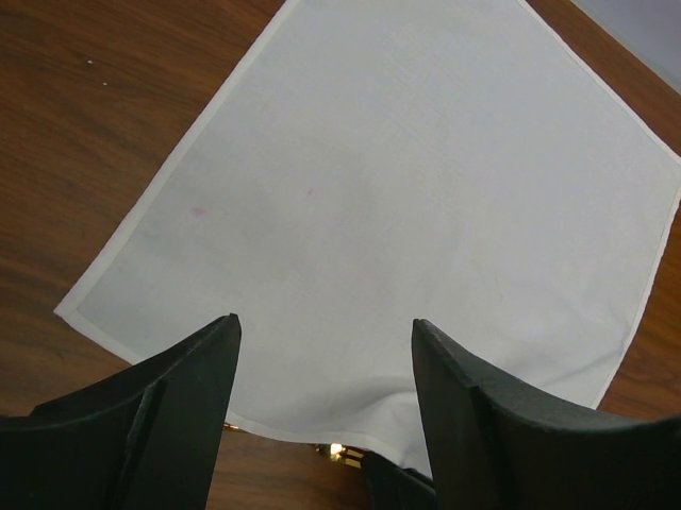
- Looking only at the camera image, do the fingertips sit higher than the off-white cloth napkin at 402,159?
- No
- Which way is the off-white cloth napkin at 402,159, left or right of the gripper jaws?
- Right
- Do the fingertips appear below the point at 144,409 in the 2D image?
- No
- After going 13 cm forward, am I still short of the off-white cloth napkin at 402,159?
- Yes
